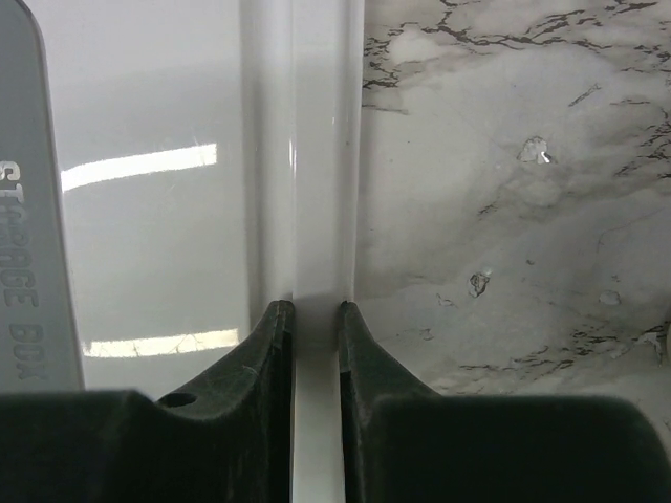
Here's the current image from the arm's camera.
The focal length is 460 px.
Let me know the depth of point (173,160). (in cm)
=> About 14.8 centimeters
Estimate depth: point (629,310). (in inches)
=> About 5.7 inches
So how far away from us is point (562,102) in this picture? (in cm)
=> About 13.5 centimeters
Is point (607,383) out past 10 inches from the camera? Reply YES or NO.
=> NO
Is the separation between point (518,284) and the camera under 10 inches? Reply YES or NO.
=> YES
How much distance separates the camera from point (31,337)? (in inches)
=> About 6.5 inches
